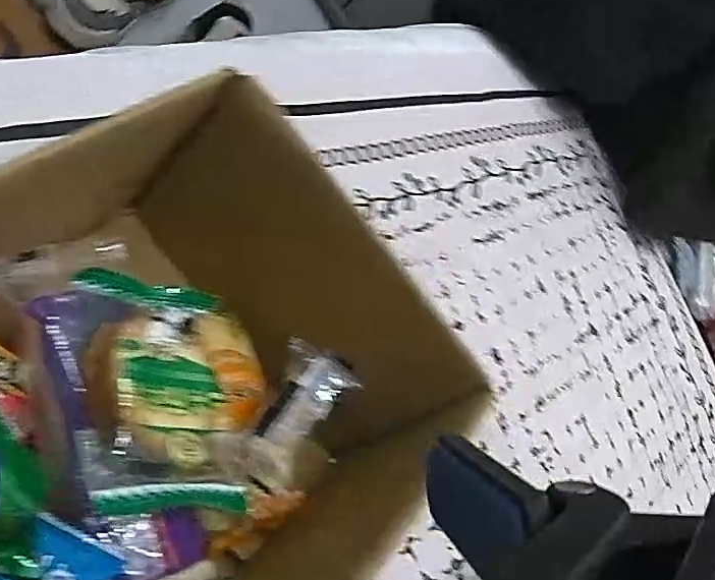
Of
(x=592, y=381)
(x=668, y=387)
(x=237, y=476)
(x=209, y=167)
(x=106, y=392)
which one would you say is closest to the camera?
(x=106, y=392)

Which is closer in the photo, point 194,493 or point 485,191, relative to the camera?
point 194,493

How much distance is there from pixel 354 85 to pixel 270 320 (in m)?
0.20

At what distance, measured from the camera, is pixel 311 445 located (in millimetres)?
309

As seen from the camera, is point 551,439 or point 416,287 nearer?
point 416,287

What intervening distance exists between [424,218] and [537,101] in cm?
21.0

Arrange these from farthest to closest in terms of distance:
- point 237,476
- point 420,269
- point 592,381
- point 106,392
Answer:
point 592,381
point 420,269
point 237,476
point 106,392

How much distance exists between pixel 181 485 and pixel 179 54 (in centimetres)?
22.4

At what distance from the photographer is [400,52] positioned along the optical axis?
490 mm

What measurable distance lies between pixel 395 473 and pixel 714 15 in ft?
1.46

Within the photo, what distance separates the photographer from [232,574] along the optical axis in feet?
0.84

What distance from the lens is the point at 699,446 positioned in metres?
0.55

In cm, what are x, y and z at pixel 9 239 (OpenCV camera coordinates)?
(-10.8, -1.6, 21.9)

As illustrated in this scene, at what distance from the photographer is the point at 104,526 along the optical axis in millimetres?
212

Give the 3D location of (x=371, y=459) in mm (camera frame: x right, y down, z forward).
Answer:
(6, 64, 283)

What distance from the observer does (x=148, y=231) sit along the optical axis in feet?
1.01

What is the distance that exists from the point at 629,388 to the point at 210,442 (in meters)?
0.36

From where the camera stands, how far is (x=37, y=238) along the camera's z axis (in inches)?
9.39

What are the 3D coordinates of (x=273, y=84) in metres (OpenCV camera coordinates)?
(-0.043, -0.110, 0.394)

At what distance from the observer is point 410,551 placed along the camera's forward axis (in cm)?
32.9

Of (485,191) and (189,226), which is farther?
(485,191)

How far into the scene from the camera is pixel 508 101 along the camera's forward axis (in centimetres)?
55.2

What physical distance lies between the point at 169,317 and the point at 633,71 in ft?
1.49
